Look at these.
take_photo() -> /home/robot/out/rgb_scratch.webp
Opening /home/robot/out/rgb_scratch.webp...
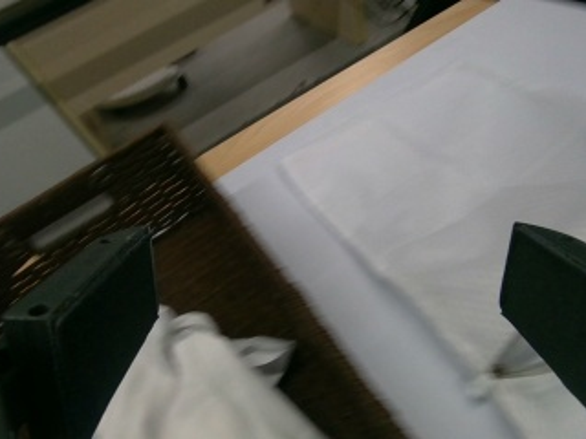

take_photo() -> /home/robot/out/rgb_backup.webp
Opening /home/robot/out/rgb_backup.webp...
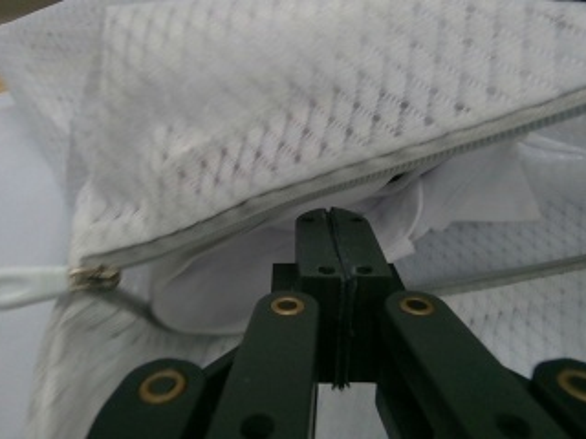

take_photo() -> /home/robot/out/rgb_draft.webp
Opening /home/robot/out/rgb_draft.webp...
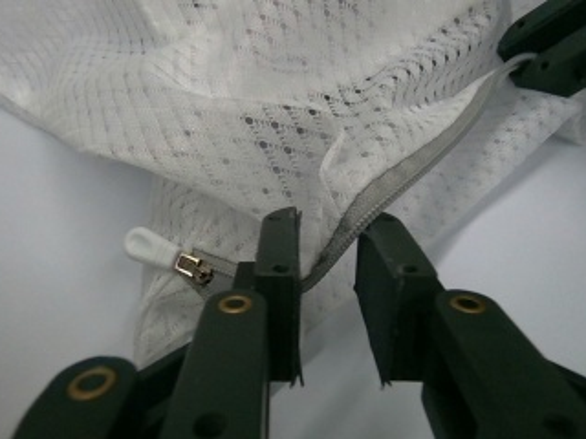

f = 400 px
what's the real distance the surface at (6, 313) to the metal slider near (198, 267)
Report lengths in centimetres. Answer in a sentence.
Measured point to point, the surface at (6, 313) and the metal slider near (198, 267) are 7.6 centimeters apart.
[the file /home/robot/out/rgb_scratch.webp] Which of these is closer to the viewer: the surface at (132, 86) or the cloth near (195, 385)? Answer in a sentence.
Measured from the camera, the closer of the surface at (132, 86) and the cloth near (195, 385) is the cloth near (195, 385).
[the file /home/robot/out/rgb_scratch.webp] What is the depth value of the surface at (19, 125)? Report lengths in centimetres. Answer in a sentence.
The surface at (19, 125) lies at roughly 121.1 centimeters from the camera.
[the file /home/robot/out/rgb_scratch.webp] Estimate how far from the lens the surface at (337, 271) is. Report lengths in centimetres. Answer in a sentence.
The depth of the surface at (337, 271) is 35.9 centimeters.
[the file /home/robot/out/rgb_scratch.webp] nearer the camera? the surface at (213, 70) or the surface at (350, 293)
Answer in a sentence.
Looking at the surface at (213, 70) and the surface at (350, 293), what sits nearer the lens is the surface at (350, 293).
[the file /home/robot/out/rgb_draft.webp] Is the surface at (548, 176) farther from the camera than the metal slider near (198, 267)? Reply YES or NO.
YES
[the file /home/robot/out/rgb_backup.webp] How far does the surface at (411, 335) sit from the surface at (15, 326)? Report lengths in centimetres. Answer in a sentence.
Measured point to point, the surface at (15, 326) and the surface at (411, 335) are 14.6 centimeters apart.
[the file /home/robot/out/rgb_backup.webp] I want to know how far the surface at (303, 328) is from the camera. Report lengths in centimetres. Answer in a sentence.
From the look of it, the surface at (303, 328) is 6.4 centimeters from the camera.
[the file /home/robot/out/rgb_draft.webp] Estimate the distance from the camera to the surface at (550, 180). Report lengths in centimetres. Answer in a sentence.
Looking through the camera, the surface at (550, 180) is about 15.5 centimeters away.
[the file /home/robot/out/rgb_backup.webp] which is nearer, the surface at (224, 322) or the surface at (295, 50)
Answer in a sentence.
Between the surface at (224, 322) and the surface at (295, 50), the one more in the foreground is the surface at (295, 50).
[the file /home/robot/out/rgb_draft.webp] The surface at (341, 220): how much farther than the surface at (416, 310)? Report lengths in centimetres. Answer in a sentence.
The surface at (341, 220) sits deeper in the scene than the surface at (416, 310), by 2.9 centimeters.
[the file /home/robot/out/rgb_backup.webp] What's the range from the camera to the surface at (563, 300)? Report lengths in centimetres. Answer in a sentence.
The surface at (563, 300) has a depth from the camera of 15.1 centimeters.
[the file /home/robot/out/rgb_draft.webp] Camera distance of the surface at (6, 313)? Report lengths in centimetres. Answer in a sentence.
Along the camera's viewing axis, the surface at (6, 313) is 13.3 centimeters out.
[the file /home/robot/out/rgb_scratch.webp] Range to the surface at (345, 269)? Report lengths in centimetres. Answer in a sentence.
Seen from the camera, the surface at (345, 269) lies at a depth of 35.9 centimeters.
